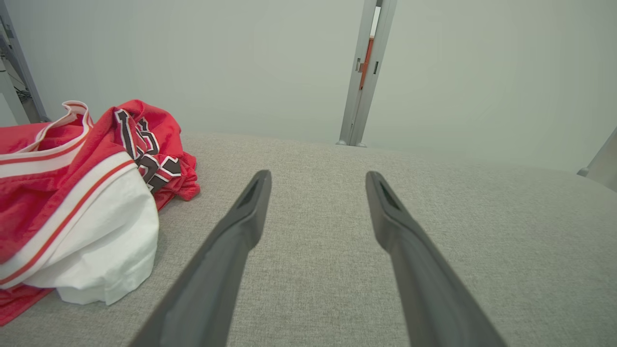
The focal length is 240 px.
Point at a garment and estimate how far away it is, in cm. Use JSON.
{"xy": [82, 193], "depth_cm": 18.0}
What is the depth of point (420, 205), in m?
0.313
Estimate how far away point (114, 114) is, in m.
0.211
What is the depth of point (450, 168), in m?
0.429
